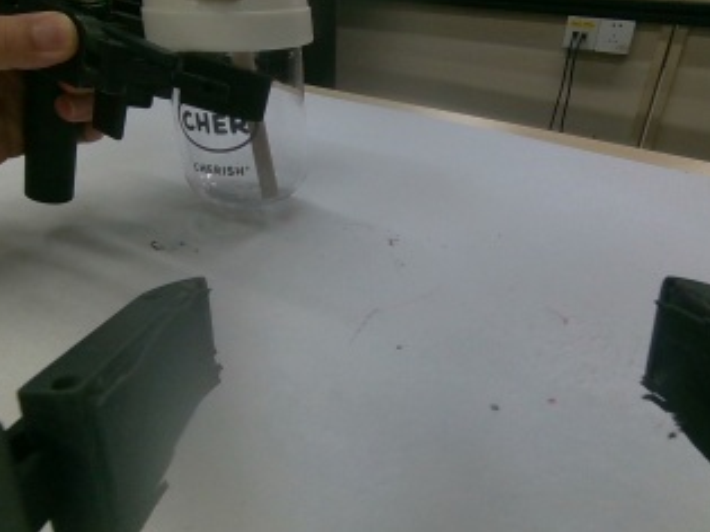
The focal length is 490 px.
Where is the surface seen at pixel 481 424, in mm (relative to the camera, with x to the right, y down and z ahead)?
(44, 55, 168)

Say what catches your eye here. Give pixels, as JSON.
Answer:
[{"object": "clear jar", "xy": [244, 149]}]

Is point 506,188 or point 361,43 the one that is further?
point 361,43

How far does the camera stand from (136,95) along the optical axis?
9.04 inches

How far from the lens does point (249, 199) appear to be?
0.28m

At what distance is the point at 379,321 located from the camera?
0.22m

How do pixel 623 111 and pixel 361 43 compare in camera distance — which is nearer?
pixel 623 111

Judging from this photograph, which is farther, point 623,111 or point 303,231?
point 623,111

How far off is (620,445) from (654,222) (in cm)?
18.4

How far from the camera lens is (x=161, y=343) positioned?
74 mm

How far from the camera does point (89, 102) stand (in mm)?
254

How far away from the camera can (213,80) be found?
0.733ft

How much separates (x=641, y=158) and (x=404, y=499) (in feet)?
1.36

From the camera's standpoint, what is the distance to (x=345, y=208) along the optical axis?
0.31m

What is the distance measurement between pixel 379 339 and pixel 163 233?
0.504 feet

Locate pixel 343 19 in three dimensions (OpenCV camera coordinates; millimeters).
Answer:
(-34, -804, 1594)

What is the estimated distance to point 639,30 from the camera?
1.21 m

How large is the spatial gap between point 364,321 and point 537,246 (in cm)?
11.5
